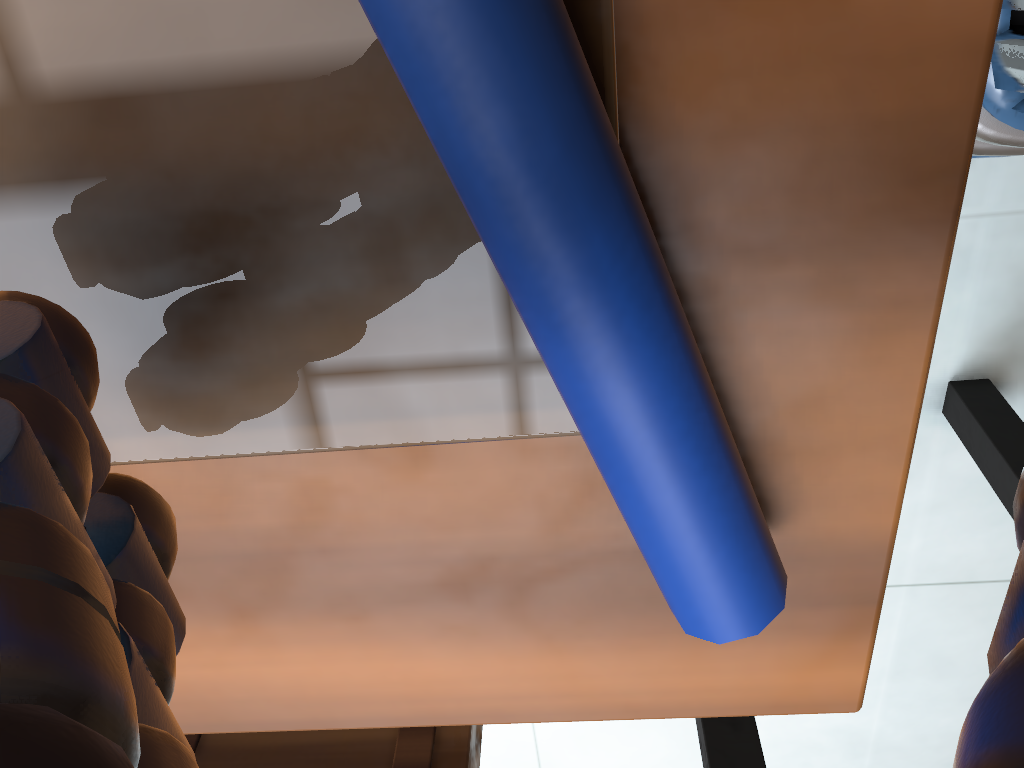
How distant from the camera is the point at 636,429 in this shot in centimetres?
11.9

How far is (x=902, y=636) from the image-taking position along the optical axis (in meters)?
1.325

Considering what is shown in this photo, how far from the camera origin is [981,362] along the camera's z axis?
1037 mm

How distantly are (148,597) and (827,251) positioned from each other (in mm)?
107

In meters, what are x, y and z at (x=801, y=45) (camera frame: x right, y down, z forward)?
(0.038, -0.044, 0.109)

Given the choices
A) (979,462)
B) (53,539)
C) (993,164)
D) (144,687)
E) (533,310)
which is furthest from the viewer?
(979,462)

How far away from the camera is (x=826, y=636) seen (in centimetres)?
17.3

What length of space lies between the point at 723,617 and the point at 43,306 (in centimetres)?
11.3

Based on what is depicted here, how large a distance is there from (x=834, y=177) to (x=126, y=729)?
10.9 cm

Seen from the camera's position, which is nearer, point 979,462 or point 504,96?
point 504,96

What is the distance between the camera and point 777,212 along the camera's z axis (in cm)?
12.2

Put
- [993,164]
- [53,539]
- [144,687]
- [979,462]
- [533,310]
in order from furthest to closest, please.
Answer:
[979,462] → [993,164] → [533,310] → [144,687] → [53,539]

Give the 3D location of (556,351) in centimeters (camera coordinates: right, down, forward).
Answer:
(0.6, -0.4, 11.5)

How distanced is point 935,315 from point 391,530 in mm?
103

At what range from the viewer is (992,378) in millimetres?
1050

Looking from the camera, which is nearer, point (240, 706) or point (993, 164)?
point (240, 706)

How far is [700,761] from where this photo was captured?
153.7 cm

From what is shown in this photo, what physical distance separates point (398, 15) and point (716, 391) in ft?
0.262

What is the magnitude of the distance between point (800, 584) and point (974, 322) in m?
0.987

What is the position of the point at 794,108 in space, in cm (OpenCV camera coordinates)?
(3.9, -3.8, 11.4)

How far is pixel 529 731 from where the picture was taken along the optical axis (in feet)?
4.939

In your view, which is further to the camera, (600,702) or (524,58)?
(600,702)

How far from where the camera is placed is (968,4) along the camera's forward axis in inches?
4.16
